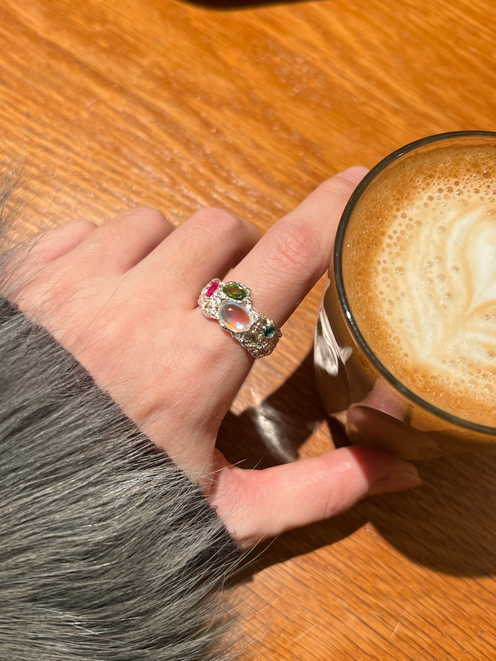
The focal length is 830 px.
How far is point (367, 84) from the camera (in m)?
0.220
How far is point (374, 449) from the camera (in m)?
0.198
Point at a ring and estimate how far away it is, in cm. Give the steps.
Pixel: (239, 316)
Opposite edges: (206, 285), (274, 349)
Apparent span = sqrt((274 - 206)^2 + (349 - 285)^2) = 93 px
Actual span ≈ 2.0 cm
Depth = focal length * actual span / apparent span = 830 * 2.0 / 93 = 17.8 cm
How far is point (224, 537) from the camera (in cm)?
17.9
